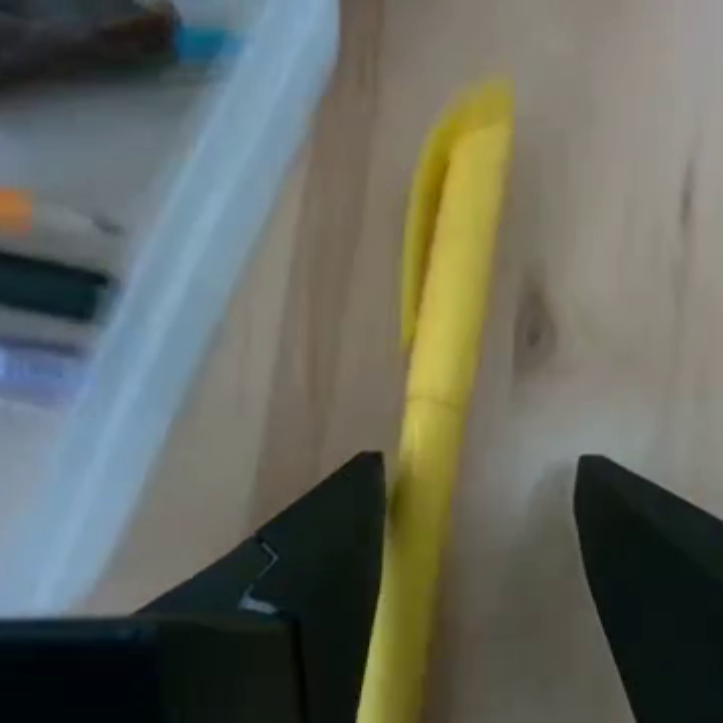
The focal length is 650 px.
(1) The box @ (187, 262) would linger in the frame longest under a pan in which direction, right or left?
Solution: Left
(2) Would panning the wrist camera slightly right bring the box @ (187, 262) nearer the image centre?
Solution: No
